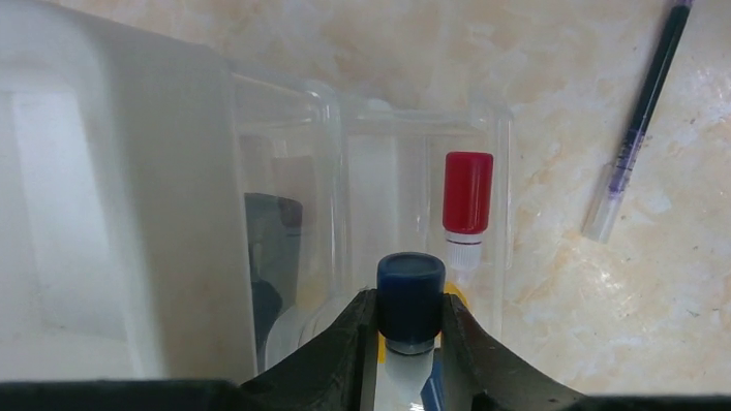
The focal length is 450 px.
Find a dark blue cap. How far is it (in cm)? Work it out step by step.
Position in the image: (410, 281)
Edge pixels: (410, 252), (410, 355)
Span in pixels = 355 - 252 = 103 px
Actual span ≈ 3.3 cm
Distance = focal length · actual span / span in pixels = 450 · 3.3 / 103 = 14.4 cm
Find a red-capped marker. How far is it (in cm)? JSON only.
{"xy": [467, 202], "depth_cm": 19.2}
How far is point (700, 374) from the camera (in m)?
0.271
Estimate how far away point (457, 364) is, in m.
0.096
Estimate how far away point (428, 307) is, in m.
0.138
